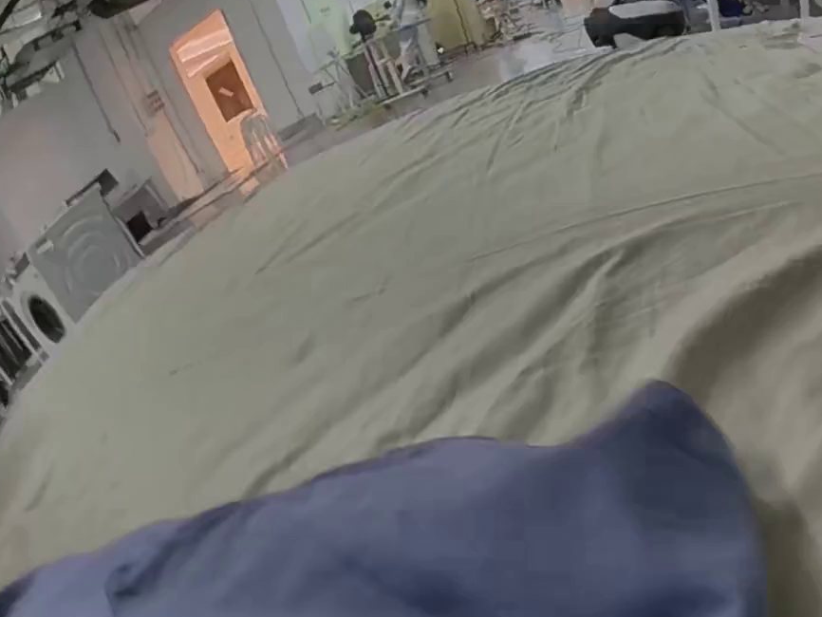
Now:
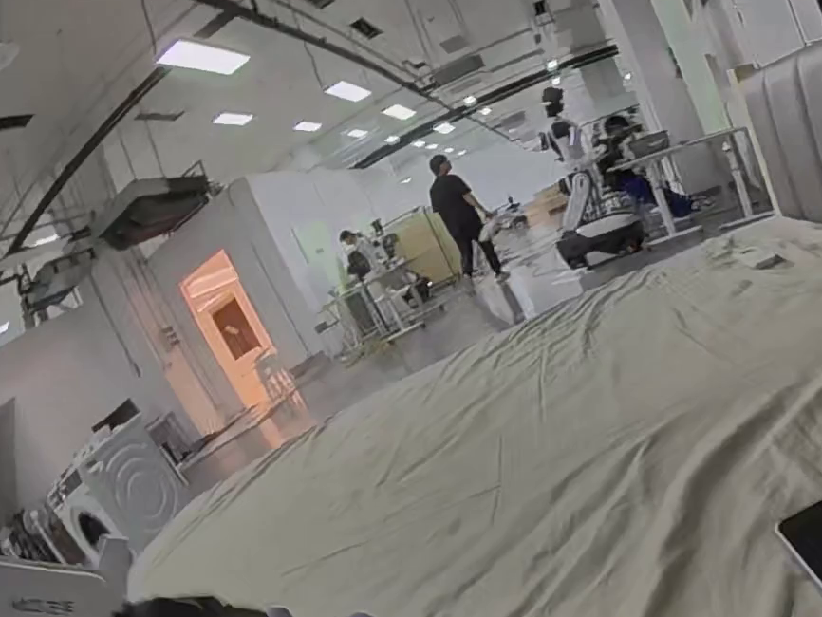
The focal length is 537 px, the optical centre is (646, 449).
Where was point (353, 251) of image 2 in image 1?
[360, 10]
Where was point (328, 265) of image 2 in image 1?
[332, 24]
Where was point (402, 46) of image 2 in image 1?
out of view
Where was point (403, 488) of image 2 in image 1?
[280, 279]
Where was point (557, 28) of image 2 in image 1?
out of view
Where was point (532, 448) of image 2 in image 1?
[449, 236]
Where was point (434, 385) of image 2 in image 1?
[379, 145]
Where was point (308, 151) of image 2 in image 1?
out of view
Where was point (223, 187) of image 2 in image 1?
out of view
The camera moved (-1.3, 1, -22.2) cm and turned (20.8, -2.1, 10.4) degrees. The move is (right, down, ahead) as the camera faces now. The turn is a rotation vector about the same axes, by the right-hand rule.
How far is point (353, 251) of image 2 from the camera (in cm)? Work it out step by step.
Match in image 1: (360, 10)
Lens distortion: too large to triangulate
Estimated depth ≈ 565.8 cm
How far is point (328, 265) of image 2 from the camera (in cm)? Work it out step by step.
Match in image 1: (332, 24)
Lens distortion: too large to triangulate
Estimated depth ≈ 651.7 cm
